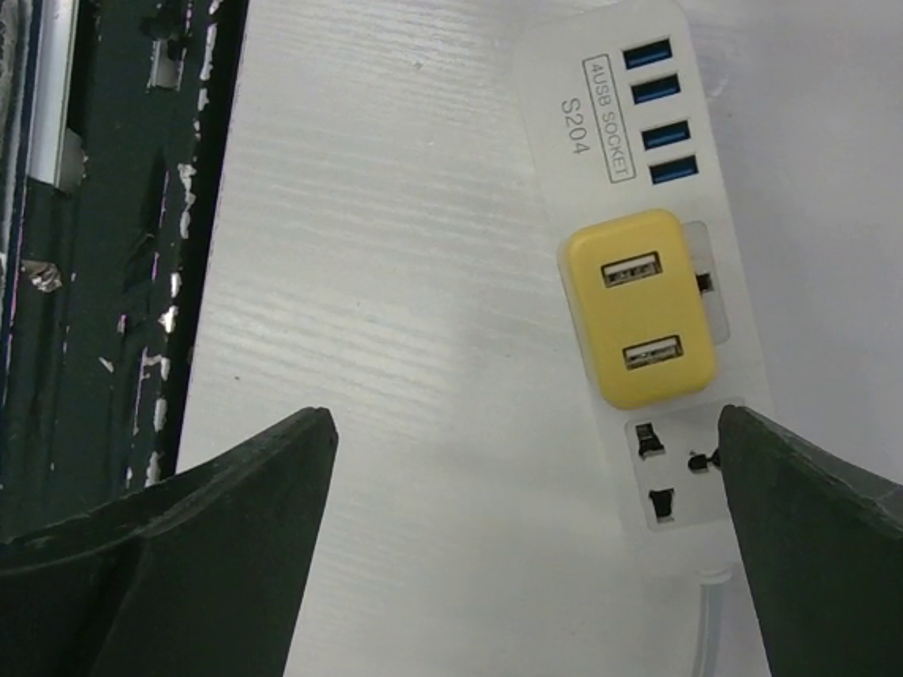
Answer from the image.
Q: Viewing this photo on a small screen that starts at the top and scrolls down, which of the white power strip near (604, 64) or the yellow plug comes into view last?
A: the yellow plug
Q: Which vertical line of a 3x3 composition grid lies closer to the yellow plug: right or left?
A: right
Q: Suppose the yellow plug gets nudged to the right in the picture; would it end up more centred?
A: no
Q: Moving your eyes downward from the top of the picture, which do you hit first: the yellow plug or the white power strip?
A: the white power strip
